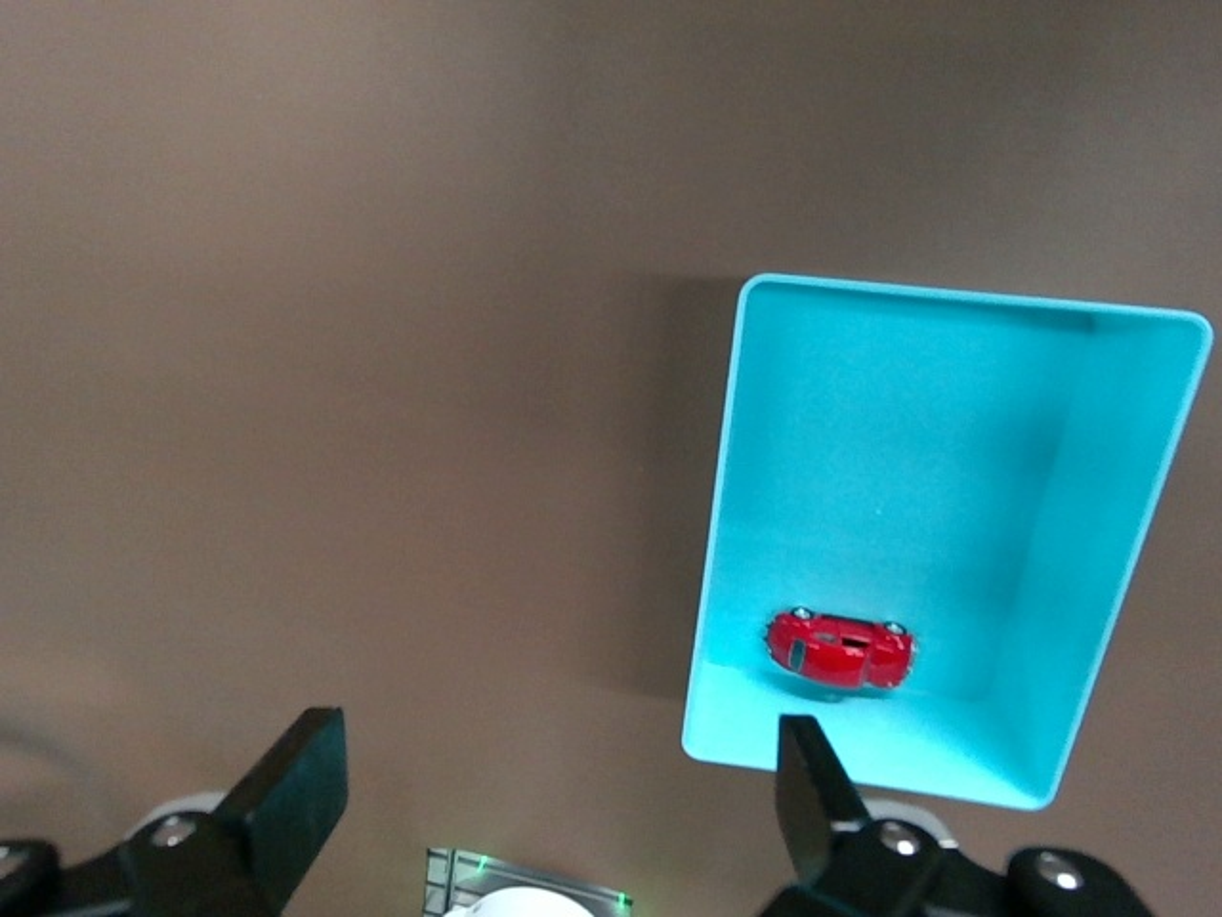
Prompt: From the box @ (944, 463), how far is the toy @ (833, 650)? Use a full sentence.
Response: A string stretched from the box @ (944, 463) to the toy @ (833, 650) would measure 146 millimeters.

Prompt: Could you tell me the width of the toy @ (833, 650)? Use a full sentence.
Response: The toy @ (833, 650) is roughly 45 millimeters across.

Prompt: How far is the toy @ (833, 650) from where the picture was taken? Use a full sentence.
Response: The toy @ (833, 650) has a depth from the camera of 500 millimeters.

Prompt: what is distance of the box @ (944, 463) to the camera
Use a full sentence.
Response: The box @ (944, 463) has a depth from the camera of 488 millimeters.

